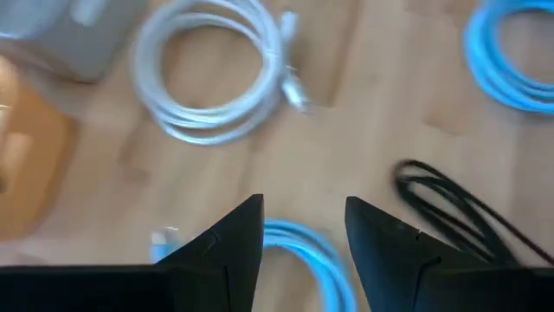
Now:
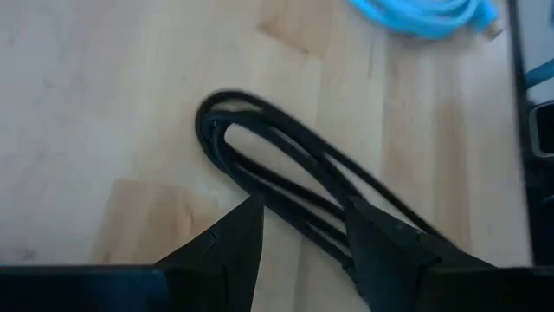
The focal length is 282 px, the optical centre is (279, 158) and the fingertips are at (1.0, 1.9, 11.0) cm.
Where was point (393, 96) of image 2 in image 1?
[523, 156]
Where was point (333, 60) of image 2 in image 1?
[475, 137]
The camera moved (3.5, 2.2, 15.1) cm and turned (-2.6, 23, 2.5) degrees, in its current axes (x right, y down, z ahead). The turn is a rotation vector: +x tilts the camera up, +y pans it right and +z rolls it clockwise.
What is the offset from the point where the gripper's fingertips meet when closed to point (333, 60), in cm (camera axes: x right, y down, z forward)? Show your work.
Same point in image 1: (475, 137)
Lens distortion: small
Without the rotation = (475, 137) rotated by (2.6, -23, -2.5) degrees = (337, 123)
Shift in y = 123 - 60 = 63 px
Pixels from centre = 123 - 158 = -35 px
Depth = (focal length * move down - pixels from centre * move ahead) / shift = (282 * 2.2 - (-35) * 15.1) / 63 = (620.4 - (-528.5)) / 63 = 1148.9 / 63 = 18.2 cm
Right of the camera = (x - centre x) * depth / focal length = (333 - 279) * 18.2 / 282 = 3.5 cm
Down from the camera = (y - centre y) * depth / focal length = (60 - 158) * 18.2 / 282 = -6.3 cm
Offset = (right, down, depth) - fingertips = (3.5, -6.3, 18.2) - (1.0, 1.9, 11.0) = (2.5, -8.2, 7.2) cm
Between the fingers? no
